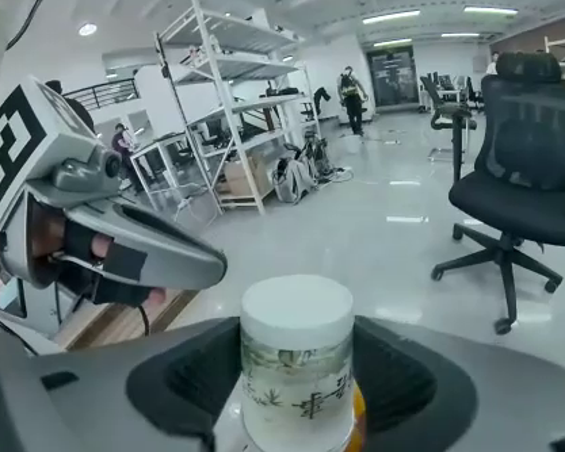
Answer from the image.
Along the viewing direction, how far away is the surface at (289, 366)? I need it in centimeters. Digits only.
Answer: 7.2
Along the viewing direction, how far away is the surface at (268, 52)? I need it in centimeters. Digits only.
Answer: 268.2
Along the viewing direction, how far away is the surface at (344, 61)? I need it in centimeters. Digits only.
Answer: 486.8
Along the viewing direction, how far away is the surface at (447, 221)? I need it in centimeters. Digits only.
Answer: 115.3
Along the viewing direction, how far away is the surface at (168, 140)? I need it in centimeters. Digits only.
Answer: 272.3
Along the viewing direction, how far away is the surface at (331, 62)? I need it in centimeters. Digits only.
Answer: 501.1
